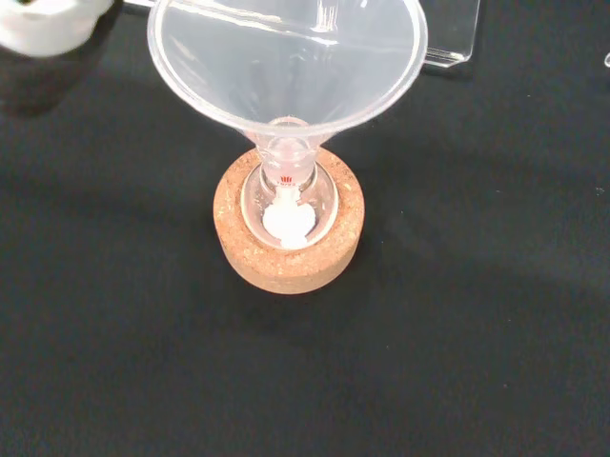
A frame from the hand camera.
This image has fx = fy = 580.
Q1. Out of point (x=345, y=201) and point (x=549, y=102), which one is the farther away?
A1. point (x=549, y=102)

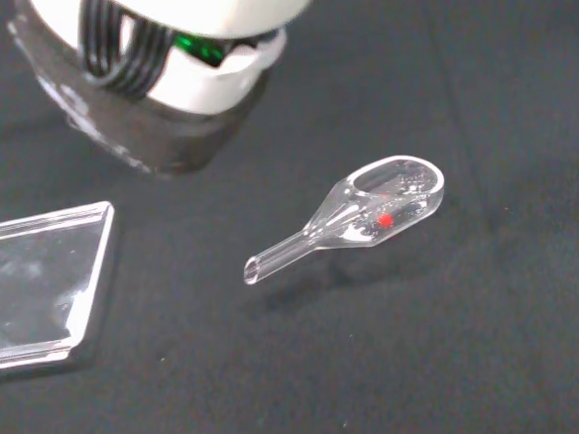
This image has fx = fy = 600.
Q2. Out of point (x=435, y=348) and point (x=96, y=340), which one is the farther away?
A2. point (x=96, y=340)

